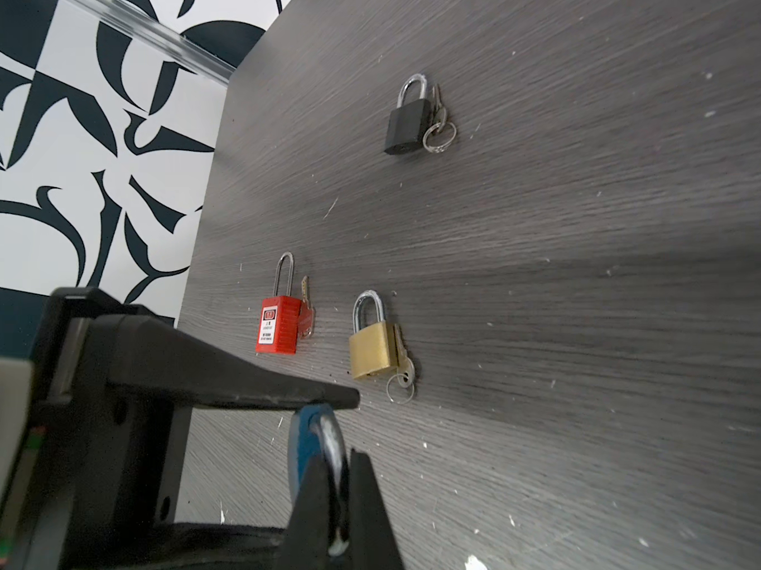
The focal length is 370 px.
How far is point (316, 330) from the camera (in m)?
0.30
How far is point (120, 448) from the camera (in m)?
0.12
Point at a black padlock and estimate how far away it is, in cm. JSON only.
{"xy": [412, 116], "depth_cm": 25.1}
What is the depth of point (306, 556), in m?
0.06
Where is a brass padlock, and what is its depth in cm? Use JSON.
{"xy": [374, 341], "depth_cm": 23.1}
